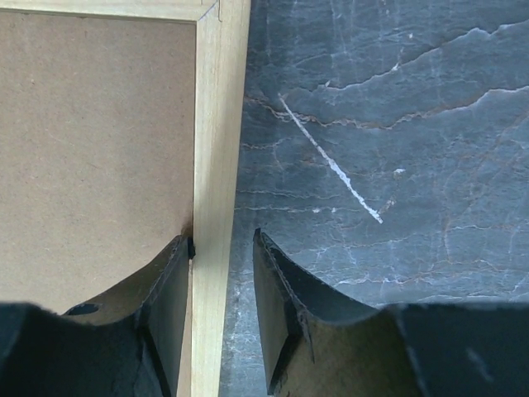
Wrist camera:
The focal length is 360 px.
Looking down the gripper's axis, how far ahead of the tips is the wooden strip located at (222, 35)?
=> About 3.3 cm
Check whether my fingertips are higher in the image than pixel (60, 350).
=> Yes
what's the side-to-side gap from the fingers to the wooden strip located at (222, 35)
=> Right by 0.1 cm
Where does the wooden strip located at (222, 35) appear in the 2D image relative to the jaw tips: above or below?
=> Above
